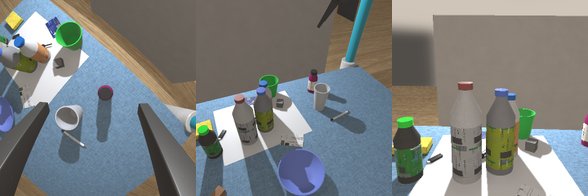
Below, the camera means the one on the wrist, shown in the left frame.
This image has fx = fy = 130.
Work out how far point [99, 116] is from the card at pixel [26, 96]. Answer in metres. ~0.287 m
Please determine how far apart point [75, 181] and the cup at pixel [68, 116] are. Answer in metres. I'd say 0.297 m.
What's the z-distance of point [57, 63] from the camera? Answer in metres. About 0.405 m from the camera.
Estimate depth: the pencil at pixel [73, 138]. Answer in metres. 0.438 m.
How far would I have to move to get from point [98, 29] to the bottle at pixel [105, 92] in a straight line? Answer in metres. They're about 0.916 m apart.
How much larger is the depth of the card at pixel [26, 96] than that of the bottle at pixel [105, 92]? Answer in metres. It's 0.136 m farther away.
